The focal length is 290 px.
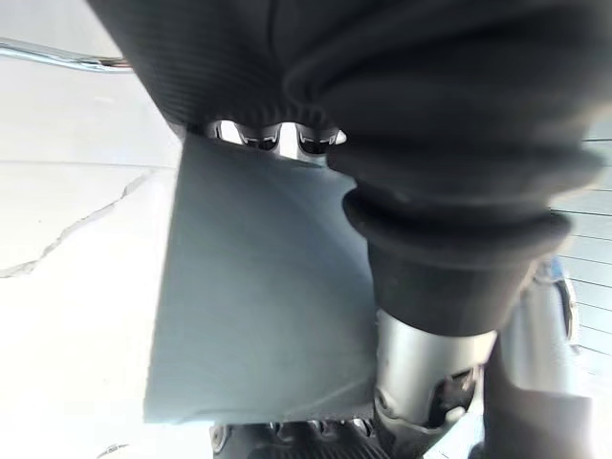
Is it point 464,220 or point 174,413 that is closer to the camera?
point 464,220

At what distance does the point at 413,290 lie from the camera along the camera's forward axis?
6.3cm

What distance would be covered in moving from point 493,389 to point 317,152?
0.10 meters

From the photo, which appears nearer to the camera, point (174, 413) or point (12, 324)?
point (174, 413)

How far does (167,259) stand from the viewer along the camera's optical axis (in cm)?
8.1

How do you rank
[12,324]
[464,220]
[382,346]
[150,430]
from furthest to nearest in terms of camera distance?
[150,430], [12,324], [382,346], [464,220]

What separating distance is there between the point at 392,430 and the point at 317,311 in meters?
0.04

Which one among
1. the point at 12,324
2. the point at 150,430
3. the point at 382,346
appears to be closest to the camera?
the point at 382,346

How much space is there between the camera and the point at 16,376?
0.44 meters

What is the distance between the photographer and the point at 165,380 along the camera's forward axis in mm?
77

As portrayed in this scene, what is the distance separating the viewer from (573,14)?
0.132 feet

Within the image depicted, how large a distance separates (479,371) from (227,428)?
0.242 feet

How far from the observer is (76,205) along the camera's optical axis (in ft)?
1.45

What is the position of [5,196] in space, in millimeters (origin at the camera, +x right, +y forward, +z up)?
(-421, 385, 57)

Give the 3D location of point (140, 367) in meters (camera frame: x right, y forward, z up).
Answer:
(-0.334, 0.551, -0.247)

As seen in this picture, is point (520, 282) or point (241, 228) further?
point (241, 228)

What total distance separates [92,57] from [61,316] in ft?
1.28

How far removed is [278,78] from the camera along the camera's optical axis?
0.07 metres

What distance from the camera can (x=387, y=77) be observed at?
0.168 ft

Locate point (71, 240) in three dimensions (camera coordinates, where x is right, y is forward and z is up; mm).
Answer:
(-380, 448, -4)

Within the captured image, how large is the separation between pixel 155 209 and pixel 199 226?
1.657ft

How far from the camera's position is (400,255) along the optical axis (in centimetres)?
6.0

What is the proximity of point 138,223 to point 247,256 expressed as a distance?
516mm
